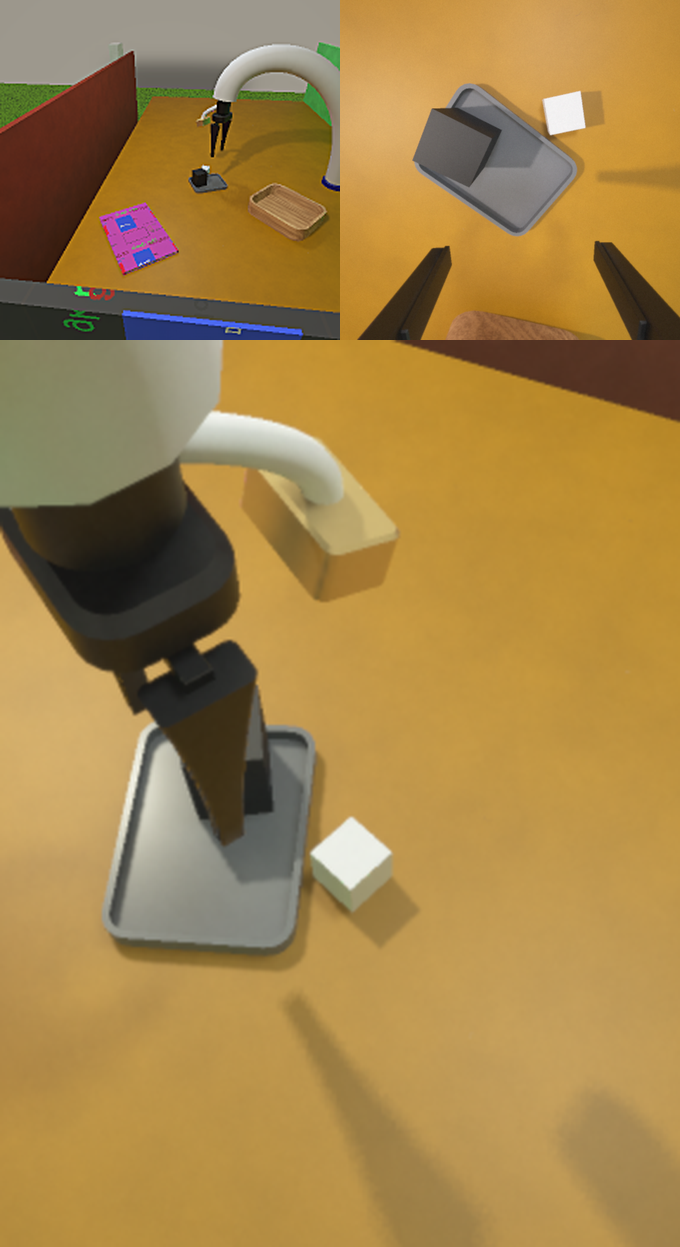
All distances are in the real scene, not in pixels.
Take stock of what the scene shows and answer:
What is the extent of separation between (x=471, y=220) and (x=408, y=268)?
0.315ft

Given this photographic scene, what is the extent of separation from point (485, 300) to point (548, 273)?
81mm

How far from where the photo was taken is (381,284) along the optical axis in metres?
0.271

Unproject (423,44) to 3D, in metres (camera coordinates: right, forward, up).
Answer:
(-0.072, 0.198, 0.105)

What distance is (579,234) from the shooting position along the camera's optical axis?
232 mm

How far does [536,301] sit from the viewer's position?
260 millimetres

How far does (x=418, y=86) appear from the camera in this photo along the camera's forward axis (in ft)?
0.681

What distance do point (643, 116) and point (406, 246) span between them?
0.269 meters

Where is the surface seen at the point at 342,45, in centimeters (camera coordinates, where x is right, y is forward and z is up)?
(-14.2, 20.5, 10.5)

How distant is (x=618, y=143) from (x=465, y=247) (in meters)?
0.186

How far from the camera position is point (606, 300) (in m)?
0.251

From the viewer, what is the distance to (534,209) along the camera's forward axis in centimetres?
22.6

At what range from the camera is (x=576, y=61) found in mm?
190

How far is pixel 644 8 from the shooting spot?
0.175 m

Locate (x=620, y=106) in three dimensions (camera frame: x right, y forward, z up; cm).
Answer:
(9.7, 19.5, 5.6)

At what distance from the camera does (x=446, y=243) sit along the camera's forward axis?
0.817ft

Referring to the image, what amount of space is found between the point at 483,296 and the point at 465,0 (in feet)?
0.949

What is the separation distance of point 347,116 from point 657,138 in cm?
28.4
